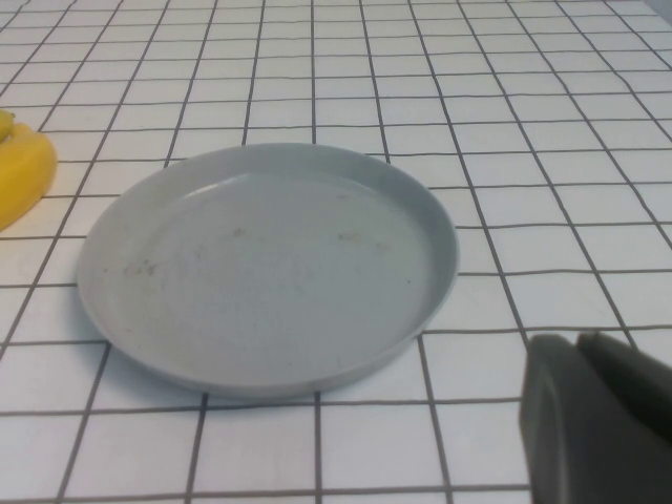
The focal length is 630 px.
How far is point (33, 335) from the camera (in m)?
0.310
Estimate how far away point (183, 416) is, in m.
0.274
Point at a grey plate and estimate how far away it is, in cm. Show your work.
Position in the image: (271, 270)
Endpoints: (78, 270), (456, 270)
Apparent size = 456 - 78 = 378 px
True size ≈ 18.7 cm
Distance = focal length · true size / apparent size = 630 · 18.7 / 378 = 31.2 cm
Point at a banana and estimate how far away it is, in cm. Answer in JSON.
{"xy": [28, 160], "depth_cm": 37.4}
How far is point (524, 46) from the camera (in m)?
0.561
